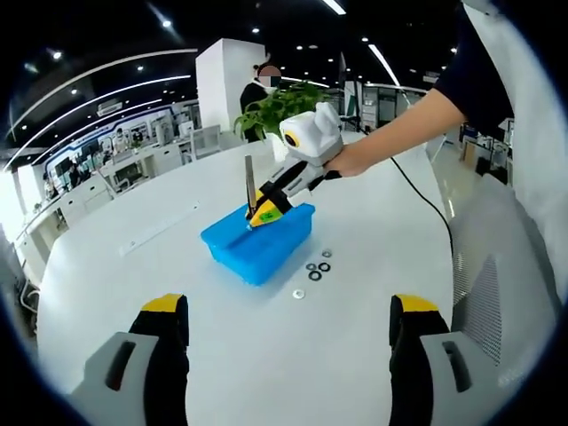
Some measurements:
point-to-point distance pixel (337,197)–pixel (260,156) (centimeters) ... 56
pixel (260,156) depth (from camera) (centimeters) ... 89
pixel (289,133) range from camera (centimeters) ... 24
pixel (337,197) camera distance (centimeters) ... 46
pixel (188,242) distance to camera (centimeters) ... 34
extra depth of pixel (224,106) over pixel (164,272) (centimeters) ... 241
pixel (173,79) depth value (centimeters) ... 339
